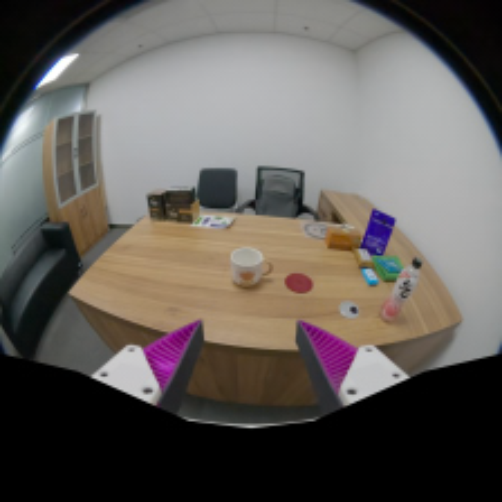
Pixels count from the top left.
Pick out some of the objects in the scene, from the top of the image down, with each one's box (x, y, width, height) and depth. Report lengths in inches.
1. black office chair: [238, 166, 80, 54], 59.6 in
2. black office chair: [197, 168, 41, 45], 70.2 in
3. dark brown box: [164, 186, 31, 20], 33.6 in
4. dark brown box: [146, 188, 20, 32], 34.6 in
5. dark brown box: [166, 199, 33, 23], 35.4 in
6. purple box: [361, 208, 33, 47], 27.9 in
7. orange box: [325, 224, 36, 27], 29.5 in
8. white mug: [231, 249, 42, 38], 23.8 in
9. green packet: [372, 255, 31, 27], 24.6 in
10. pink plastic bottle: [381, 258, 40, 65], 14.8 in
11. small blue box: [361, 269, 18, 18], 24.0 in
12. red round coaster: [285, 273, 29, 21], 23.6 in

